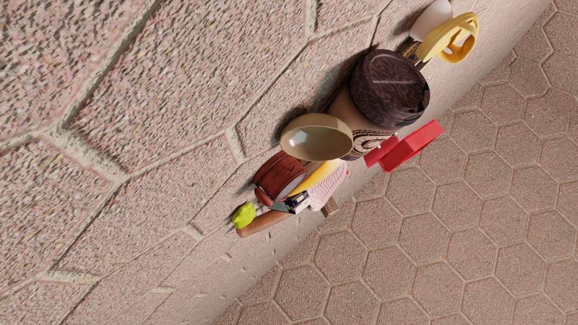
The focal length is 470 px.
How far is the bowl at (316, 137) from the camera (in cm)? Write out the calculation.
Edges: (280, 137), (353, 137)
Physical size parallel to the image plane: about 15.0 cm
Size in the image = 353 - 280 = 73 px
Distance from the camera = focal length * physical size / size in the image = 470 * 15.0 / 73 = 96.6 cm
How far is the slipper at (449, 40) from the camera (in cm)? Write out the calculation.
Edges: (416, 55), (478, 18)
Physical size parallel to the image plane: about 16.4 cm
Size in the image = sqrt((478 - 416)^2 + (55 - 18)^2) = 72 px
Distance from the camera = focal length * physical size / size in the image = 470 * 16.4 / 72 = 107.1 cm
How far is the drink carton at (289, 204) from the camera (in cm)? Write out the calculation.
Edges: (269, 209), (309, 195)
Physical size parallel to the image plane: about 11.3 cm
Size in the image = sqrt((309 - 269)^2 + (209 - 195)^2) = 42 px
Distance from the camera = focal length * physical size / size in the image = 470 * 11.3 / 42 = 126.5 cm
